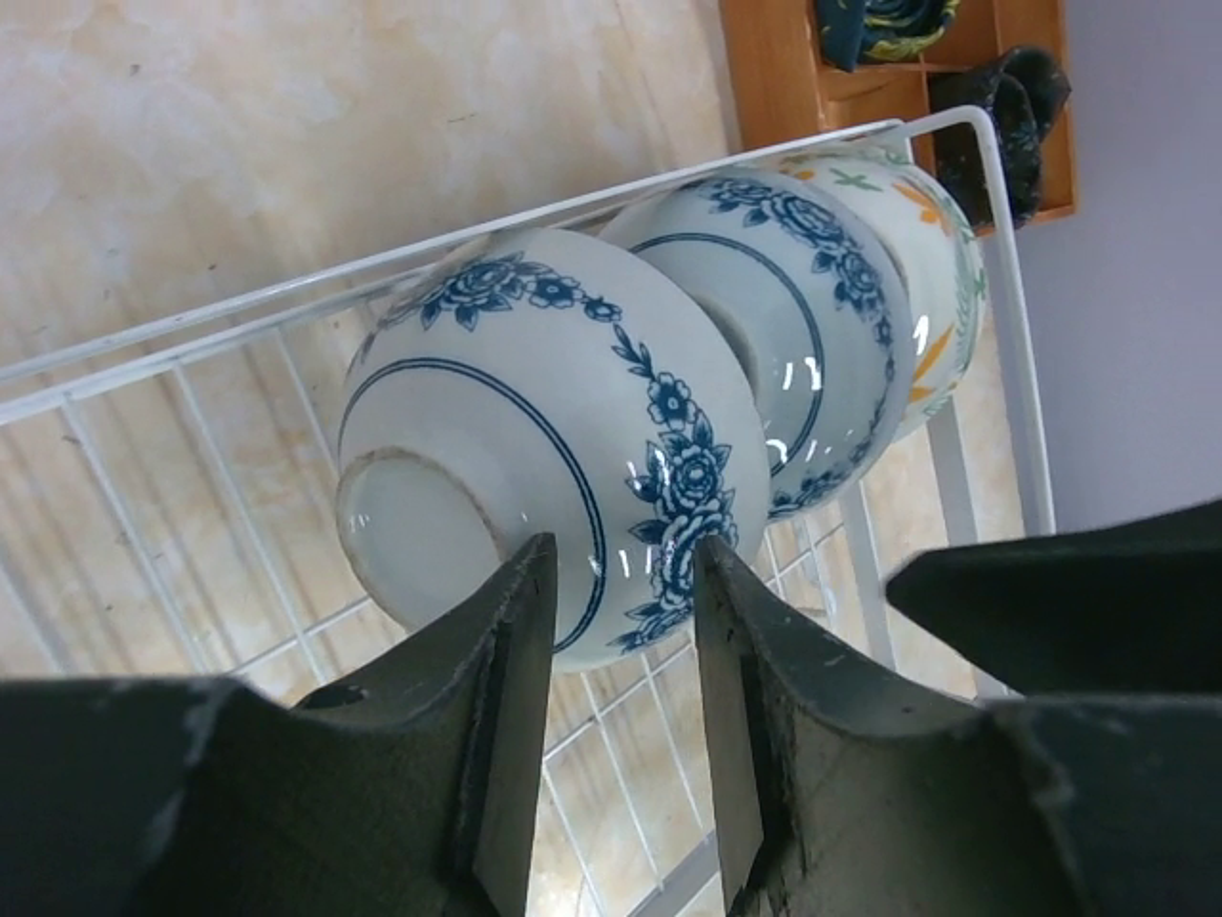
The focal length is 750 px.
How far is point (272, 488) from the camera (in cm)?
24.6
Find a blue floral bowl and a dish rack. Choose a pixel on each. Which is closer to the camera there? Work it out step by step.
Blue floral bowl: at (545, 390), depth ≈ 15.2 cm
Dish rack: at (69, 381), depth ≈ 20.9 cm
Compare the depths: 15.2 < 20.9
Closer to the camera: blue floral bowl
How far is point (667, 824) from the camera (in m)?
0.360
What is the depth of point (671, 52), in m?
0.338
